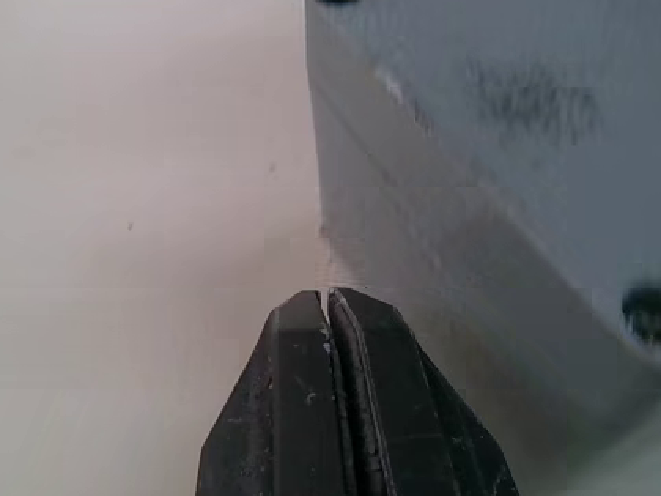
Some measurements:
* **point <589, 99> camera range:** 7.4 cm
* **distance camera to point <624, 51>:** 7.8 cm
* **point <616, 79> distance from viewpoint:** 7.5 cm
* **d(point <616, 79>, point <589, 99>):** 0.5 cm
